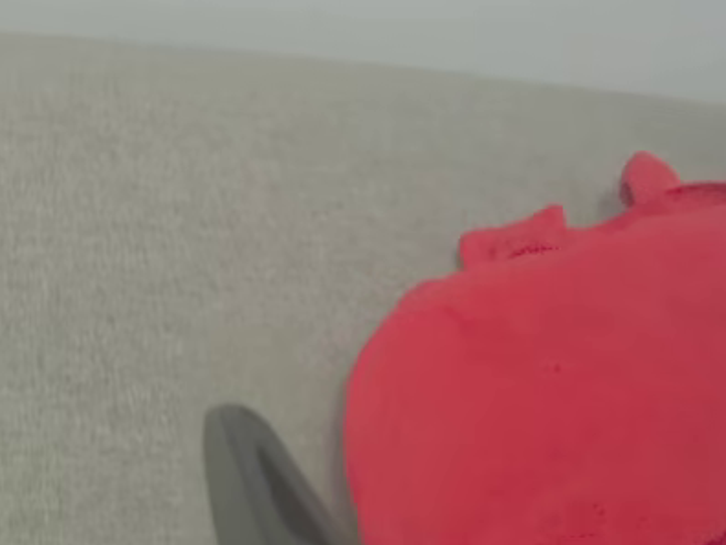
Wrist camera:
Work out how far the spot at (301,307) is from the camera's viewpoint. about 30.9 centimeters
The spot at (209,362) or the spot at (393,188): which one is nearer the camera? the spot at (209,362)
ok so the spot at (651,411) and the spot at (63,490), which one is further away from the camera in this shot the spot at (651,411)
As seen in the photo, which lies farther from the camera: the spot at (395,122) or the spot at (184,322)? the spot at (395,122)
